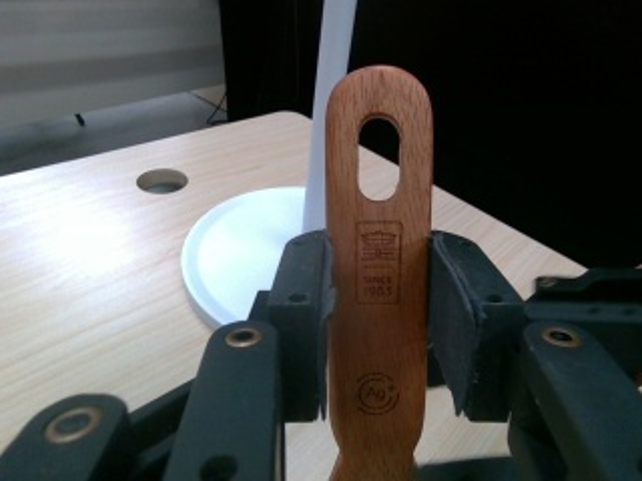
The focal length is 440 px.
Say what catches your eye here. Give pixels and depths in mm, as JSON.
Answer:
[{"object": "wooden spatula", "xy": [378, 291], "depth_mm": 93}]

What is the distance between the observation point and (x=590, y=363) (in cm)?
6.2

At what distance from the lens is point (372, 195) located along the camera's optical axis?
47.1cm

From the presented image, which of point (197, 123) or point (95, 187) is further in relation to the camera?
point (197, 123)

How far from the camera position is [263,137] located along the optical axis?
0.550m

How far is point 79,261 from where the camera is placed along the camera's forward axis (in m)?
0.347

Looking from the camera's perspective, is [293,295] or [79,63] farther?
[79,63]

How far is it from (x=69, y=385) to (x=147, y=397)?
47 mm

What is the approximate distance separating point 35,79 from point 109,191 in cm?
115.3

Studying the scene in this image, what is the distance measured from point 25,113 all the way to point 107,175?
1.135 m

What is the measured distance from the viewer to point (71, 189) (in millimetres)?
421

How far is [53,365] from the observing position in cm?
27.4

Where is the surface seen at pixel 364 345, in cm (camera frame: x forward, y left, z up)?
(9.4, -0.9, -2.3)

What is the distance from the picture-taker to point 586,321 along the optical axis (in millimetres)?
135

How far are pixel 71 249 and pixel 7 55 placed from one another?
47.29 inches

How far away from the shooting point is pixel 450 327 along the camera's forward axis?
0.083 meters

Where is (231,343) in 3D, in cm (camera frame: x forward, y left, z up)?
(6.8, 1.4, -1.6)

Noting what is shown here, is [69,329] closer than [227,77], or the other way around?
[69,329]
